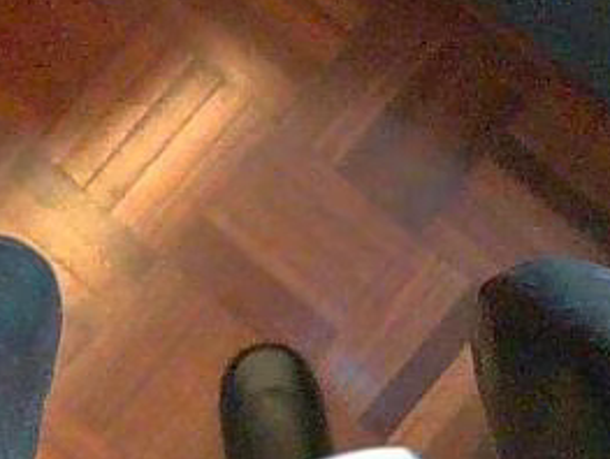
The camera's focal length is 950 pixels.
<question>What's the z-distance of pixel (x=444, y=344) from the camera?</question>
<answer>~0.671 metres</answer>
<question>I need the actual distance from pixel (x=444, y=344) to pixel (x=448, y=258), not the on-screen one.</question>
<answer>~0.060 metres</answer>
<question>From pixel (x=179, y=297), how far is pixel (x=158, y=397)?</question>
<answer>~0.072 metres</answer>
